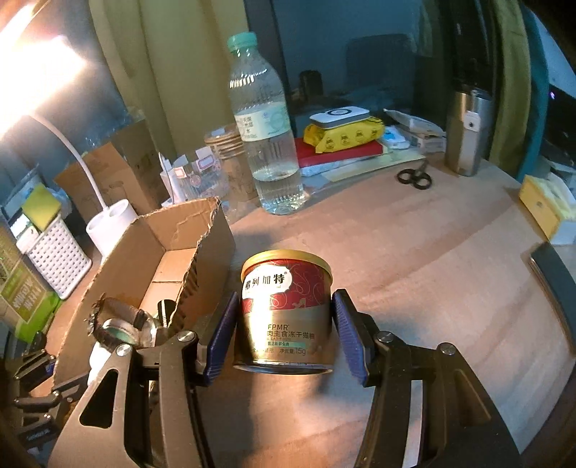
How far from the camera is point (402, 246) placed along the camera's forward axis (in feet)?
0.71

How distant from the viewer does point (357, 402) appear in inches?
4.67

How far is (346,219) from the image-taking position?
0.879ft

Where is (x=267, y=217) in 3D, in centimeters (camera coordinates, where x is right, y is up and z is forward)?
(-2.3, 2.3, 30.0)

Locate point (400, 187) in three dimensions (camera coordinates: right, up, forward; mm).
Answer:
(174, 71, 295)

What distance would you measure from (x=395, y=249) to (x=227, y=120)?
1.162ft

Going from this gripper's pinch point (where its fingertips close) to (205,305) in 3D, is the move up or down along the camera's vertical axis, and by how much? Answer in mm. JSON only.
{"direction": "down", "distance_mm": 21}

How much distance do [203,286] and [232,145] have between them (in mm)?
194

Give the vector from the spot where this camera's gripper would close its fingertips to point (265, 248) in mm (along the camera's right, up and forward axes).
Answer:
(-23, 21, 124)

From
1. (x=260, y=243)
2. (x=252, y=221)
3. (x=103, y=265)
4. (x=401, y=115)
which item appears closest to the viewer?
(x=103, y=265)

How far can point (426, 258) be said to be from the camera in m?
0.20

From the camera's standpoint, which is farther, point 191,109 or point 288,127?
point 191,109

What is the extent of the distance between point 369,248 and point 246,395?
185 mm

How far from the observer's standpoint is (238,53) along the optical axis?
17.6 cm

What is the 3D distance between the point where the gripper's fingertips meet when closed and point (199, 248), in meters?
0.08

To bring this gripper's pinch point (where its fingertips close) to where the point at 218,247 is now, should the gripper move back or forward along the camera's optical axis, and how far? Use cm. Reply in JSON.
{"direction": "forward", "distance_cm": 7.5}

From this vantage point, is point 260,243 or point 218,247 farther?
point 260,243

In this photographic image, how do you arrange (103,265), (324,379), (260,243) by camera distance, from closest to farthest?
(324,379)
(103,265)
(260,243)

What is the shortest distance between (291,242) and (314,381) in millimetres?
155

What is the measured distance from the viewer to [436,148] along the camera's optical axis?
35.6cm

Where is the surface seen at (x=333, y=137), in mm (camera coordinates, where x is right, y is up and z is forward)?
(77, 156, 324)

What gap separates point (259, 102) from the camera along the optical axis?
0.20 metres

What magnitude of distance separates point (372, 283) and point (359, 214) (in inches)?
4.11

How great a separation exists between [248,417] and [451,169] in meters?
0.46

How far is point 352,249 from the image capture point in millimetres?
230

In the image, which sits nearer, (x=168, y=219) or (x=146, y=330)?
(x=146, y=330)

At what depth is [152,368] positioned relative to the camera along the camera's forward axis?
0.199ft
